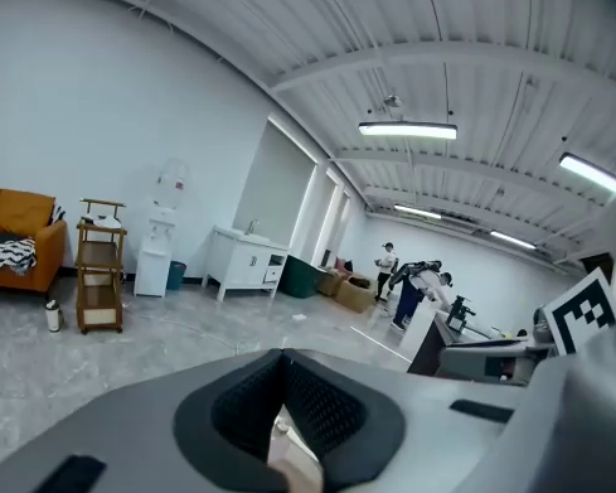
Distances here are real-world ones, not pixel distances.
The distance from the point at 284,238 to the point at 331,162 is 1.9 m.
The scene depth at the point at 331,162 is 3.9 m.
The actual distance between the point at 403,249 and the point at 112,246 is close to 5.8 m.
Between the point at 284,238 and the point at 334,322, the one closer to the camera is the point at 334,322.
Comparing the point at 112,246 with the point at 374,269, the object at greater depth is the point at 374,269.
